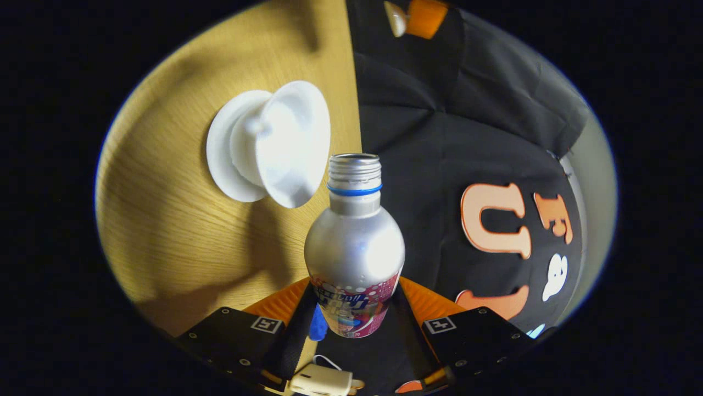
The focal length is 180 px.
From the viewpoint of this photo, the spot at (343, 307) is 9.6 centimeters away.
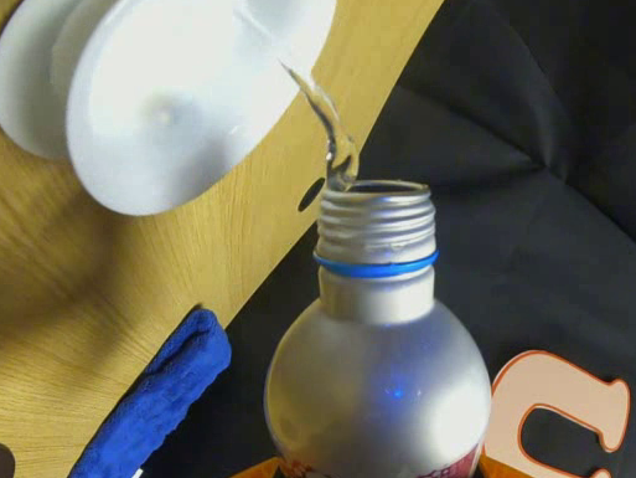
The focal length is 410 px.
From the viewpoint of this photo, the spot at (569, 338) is 57.4 centimeters away.
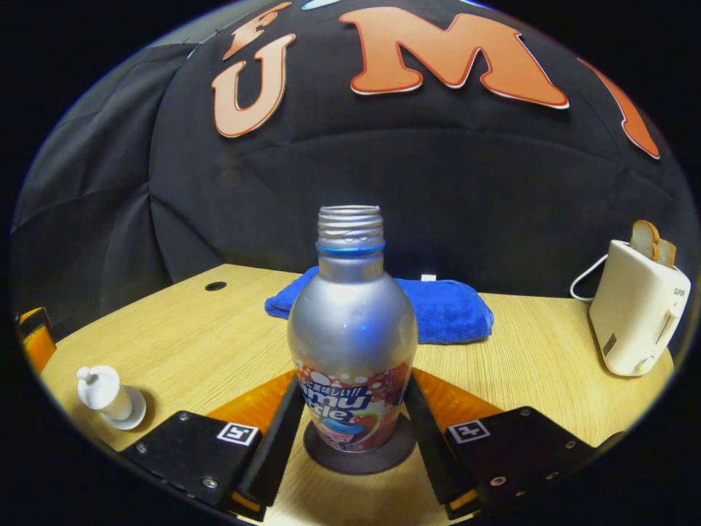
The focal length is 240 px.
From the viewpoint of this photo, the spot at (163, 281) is 67.1 centimeters away.
